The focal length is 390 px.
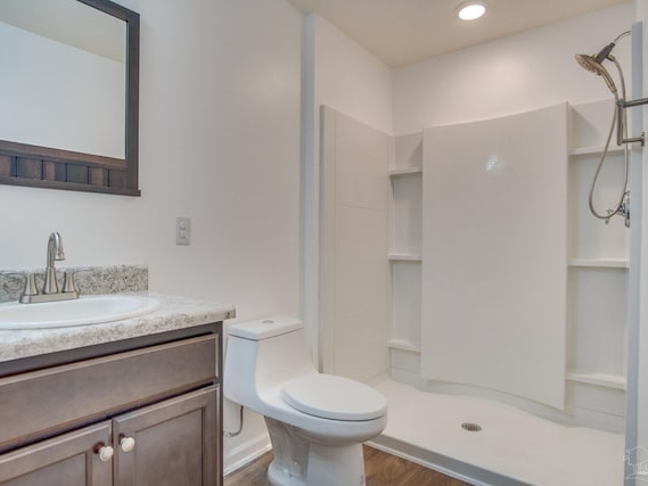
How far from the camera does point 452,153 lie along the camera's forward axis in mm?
2539

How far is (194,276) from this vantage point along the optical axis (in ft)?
5.40

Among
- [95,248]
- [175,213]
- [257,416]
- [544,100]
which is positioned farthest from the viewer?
[544,100]

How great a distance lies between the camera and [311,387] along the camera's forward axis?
5.43 feet

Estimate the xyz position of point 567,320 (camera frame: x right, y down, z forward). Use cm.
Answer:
(139, 44, 223)

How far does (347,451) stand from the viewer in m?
1.54

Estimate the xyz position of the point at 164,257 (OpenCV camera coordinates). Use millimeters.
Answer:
(-630, 58, 1538)

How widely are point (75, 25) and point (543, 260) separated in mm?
2443

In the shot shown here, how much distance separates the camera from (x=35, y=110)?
123 cm

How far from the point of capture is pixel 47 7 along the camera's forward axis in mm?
1253

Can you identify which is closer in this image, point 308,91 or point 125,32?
point 125,32

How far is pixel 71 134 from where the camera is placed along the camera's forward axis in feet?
4.27

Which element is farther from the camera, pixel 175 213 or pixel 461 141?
pixel 461 141

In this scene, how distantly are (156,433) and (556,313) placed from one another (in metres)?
2.13

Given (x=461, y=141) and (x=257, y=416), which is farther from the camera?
(x=461, y=141)

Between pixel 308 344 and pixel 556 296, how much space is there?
142 cm

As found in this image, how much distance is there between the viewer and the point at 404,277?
9.31 ft

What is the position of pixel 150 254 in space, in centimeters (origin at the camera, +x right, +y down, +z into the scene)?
(-66, 4, 150)

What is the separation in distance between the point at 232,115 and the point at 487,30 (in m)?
1.67

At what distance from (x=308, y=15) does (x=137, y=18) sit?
1.07 metres

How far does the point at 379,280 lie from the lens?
2.74 meters

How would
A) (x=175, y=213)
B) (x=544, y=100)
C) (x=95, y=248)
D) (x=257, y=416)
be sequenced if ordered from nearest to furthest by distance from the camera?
(x=95, y=248) → (x=175, y=213) → (x=257, y=416) → (x=544, y=100)

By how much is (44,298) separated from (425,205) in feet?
7.08
